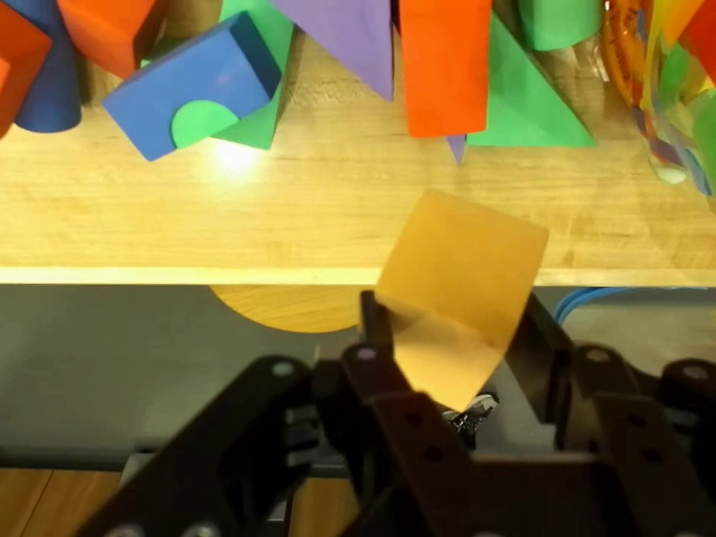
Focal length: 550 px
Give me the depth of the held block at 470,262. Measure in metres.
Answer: Around 0.148 m.
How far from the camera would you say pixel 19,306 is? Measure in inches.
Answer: 77.7 in.
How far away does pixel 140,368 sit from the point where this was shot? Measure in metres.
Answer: That's 2.179 m.
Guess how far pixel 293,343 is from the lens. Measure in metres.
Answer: 2.021 m.
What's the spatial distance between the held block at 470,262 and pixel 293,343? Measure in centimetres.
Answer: 191.2 cm
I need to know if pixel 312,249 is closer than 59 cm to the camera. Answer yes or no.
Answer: Yes
